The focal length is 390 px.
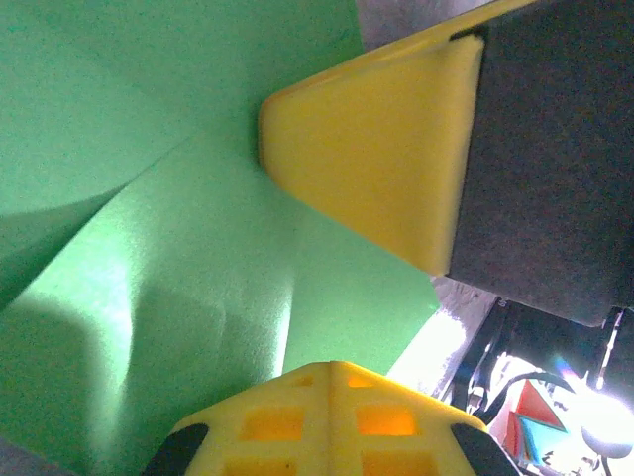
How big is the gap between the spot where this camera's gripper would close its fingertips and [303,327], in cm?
1.8

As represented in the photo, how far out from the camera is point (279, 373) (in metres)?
0.102

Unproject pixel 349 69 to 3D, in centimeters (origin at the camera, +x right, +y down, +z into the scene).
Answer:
(0.4, -2.7, 6.3)

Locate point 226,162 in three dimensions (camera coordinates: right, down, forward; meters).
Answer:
(-0.018, -0.014, 0.072)

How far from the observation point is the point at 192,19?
60 millimetres

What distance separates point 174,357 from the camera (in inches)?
2.89

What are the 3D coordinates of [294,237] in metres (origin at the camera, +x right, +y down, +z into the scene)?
(-0.006, 0.000, 0.092)

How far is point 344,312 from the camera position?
12.2 centimetres

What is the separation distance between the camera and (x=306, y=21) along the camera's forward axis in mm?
78

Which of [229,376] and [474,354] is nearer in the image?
[229,376]

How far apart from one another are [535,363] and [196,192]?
1.067ft

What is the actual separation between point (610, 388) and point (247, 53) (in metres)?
0.316

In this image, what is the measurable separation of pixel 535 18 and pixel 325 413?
66 mm

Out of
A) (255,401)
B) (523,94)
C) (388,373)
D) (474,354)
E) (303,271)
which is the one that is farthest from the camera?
(474,354)

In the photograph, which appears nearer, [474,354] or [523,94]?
[523,94]

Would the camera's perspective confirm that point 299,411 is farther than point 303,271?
No

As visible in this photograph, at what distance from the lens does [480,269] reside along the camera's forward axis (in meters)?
0.062

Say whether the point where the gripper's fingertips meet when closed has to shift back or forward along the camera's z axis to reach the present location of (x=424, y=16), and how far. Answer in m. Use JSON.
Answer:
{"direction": "forward", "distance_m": 0.020}

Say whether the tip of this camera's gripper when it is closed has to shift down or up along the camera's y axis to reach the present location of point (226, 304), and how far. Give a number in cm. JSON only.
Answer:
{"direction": "up", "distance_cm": 2.1}

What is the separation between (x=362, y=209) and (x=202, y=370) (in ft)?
0.155

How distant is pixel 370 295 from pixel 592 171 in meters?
0.087

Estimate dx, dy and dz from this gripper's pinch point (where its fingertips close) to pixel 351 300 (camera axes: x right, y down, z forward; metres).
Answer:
(0.008, -0.015, 0.031)

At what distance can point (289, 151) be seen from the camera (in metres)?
0.070

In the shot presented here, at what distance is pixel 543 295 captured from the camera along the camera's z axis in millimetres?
63

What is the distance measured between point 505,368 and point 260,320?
29.9cm

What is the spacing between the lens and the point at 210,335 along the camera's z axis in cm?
7.9

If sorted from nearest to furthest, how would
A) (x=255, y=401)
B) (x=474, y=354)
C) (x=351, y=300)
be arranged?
1. (x=255, y=401)
2. (x=351, y=300)
3. (x=474, y=354)
